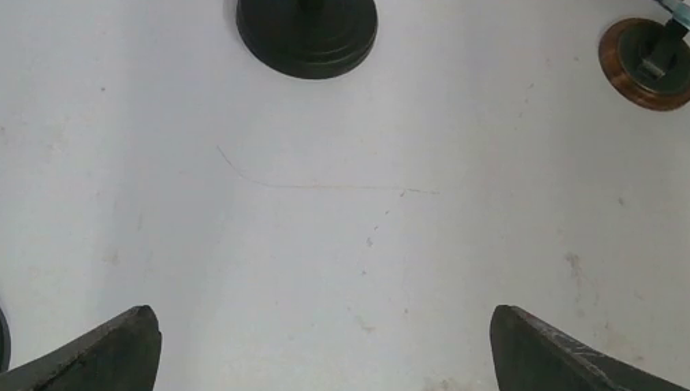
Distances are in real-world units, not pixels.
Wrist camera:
Operator: Report the point-to-point distance between the point at <672, 271> and the point at <652, 336>. Use a full sentence.
Robot: A straight line from the point at <672, 271> to the point at <652, 336> would be 5.9 centimeters long.
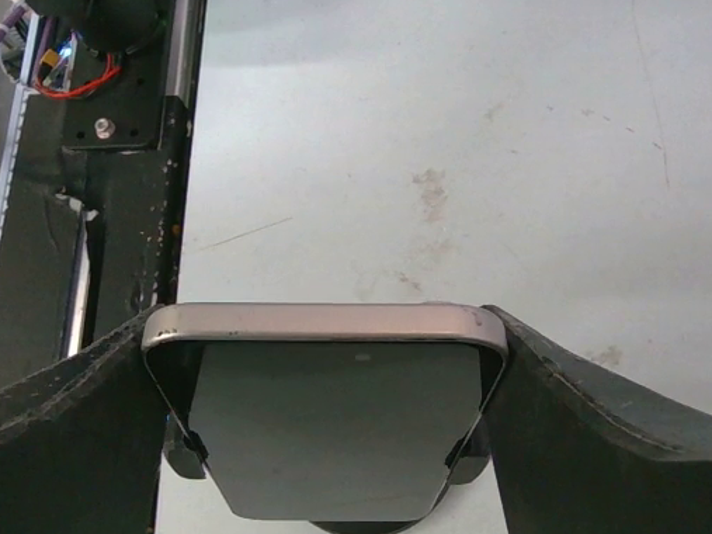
Operator: Report the point-to-point distance between the point at <597, 495> and the point at <56, 429>. Use a full sentence.
Robot: A straight line from the point at <597, 495> to the point at <56, 429> would be 7.0 centimeters long.
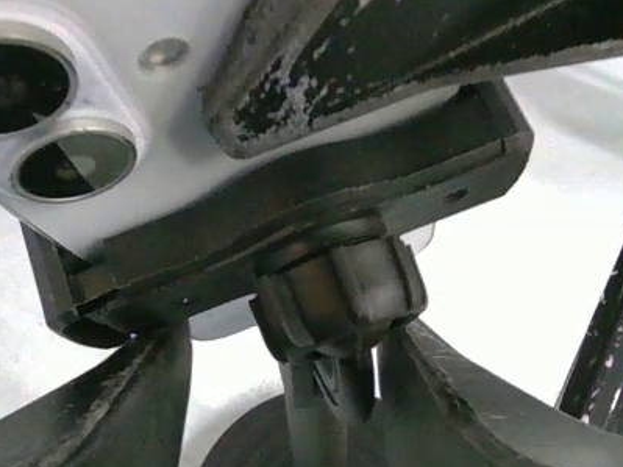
Operator: Report the point-to-point distance between the point at <275, 161> and the point at <573, 55>. Use a full sentence.
Robot: A straight line from the point at <275, 161> to the point at <573, 55> would be 4.4 centimeters long.
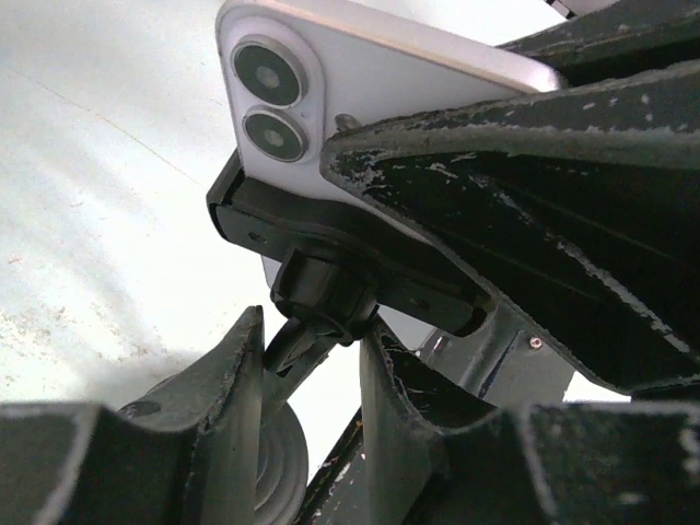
Operator: Report the point-to-point distance between the point at <566, 271> and the point at <92, 133>. Use a full sentence.
Robot: A straight line from the point at <566, 271> to the point at <92, 133> would be 34.8 centimeters long.
